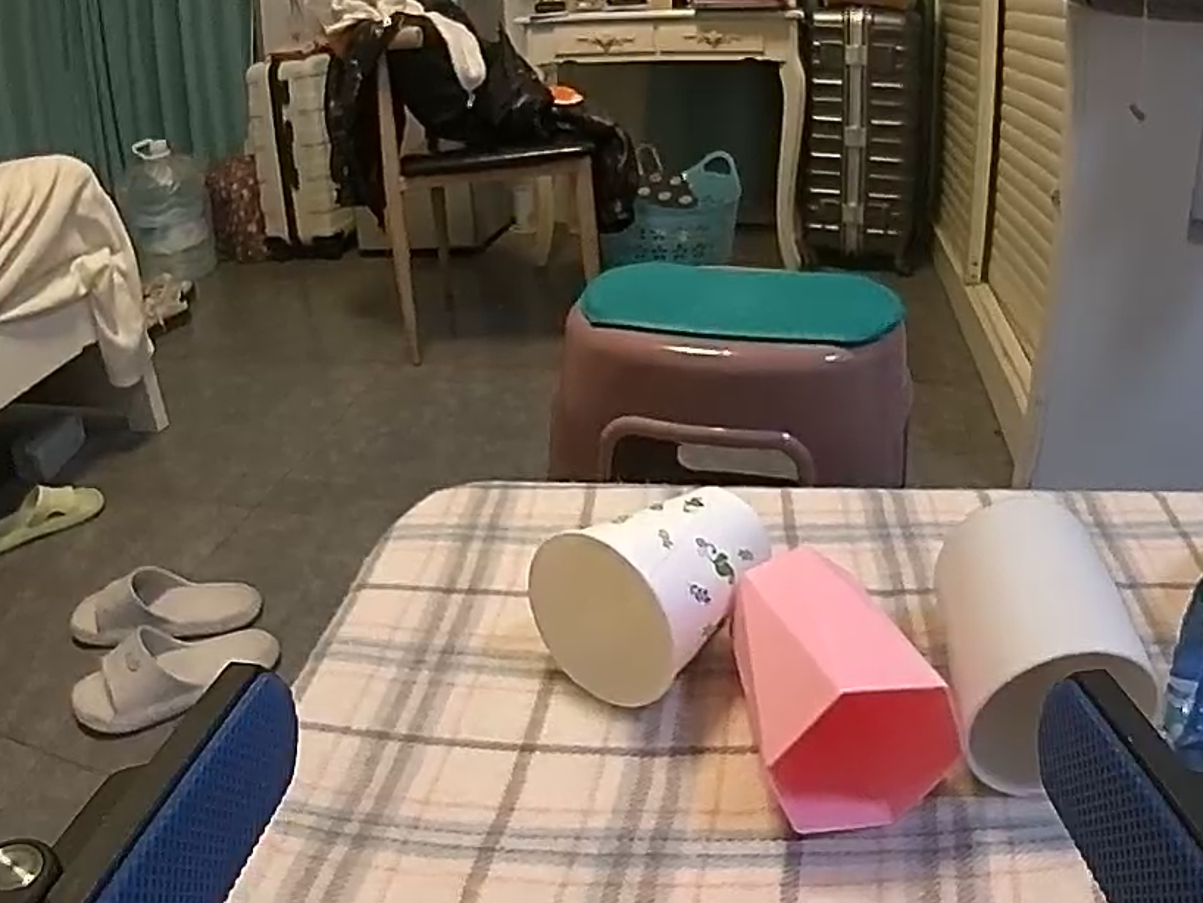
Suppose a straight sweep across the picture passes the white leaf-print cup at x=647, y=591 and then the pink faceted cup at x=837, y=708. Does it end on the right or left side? Right.
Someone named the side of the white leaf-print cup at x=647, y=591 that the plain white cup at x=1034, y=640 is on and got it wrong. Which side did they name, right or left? Left.
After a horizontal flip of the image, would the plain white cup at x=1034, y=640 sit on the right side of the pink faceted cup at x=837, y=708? No.
